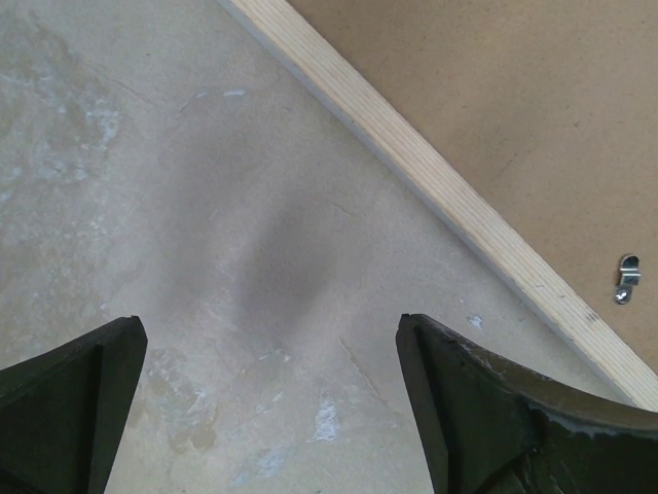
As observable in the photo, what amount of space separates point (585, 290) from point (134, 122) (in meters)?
0.210

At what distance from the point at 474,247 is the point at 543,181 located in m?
0.039

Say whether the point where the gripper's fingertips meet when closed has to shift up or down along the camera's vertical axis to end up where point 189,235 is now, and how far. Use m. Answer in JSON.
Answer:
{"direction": "up", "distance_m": 0.032}

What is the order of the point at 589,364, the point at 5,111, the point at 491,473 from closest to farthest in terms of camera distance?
the point at 491,473 → the point at 5,111 → the point at 589,364

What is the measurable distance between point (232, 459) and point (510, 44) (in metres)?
0.225

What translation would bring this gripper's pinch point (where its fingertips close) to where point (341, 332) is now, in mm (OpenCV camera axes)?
(25, 14, 61)

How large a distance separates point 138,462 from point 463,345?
18.4 centimetres

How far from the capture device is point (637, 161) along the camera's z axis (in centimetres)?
19.2

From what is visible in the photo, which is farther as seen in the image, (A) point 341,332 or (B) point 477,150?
(A) point 341,332

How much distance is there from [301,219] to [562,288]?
11.4 centimetres

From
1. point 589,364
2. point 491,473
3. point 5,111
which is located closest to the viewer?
point 491,473

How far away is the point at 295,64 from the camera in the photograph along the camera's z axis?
16.6 cm

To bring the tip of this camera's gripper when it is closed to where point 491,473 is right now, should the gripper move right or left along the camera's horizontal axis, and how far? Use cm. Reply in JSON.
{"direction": "right", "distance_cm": 5.1}

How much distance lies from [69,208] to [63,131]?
0.109 ft

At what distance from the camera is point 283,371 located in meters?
0.210

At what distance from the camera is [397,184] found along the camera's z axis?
0.197 metres

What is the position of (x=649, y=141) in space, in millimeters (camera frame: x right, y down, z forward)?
(131, -43, 191)

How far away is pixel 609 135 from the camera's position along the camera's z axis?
0.620 ft

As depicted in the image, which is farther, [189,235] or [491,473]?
[189,235]

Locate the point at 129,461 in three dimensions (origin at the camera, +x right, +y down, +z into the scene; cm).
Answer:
(-10.1, 10.8, 21.4)

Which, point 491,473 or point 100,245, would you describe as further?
point 100,245

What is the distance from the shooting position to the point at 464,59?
7.05 inches

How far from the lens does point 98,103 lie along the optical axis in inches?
7.11

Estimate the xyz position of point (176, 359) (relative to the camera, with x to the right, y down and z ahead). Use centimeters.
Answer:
(-7.3, 5.4, 20.5)

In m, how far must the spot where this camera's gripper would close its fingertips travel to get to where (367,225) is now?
0.073

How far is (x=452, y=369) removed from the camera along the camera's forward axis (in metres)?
0.111

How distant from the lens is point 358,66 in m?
0.176
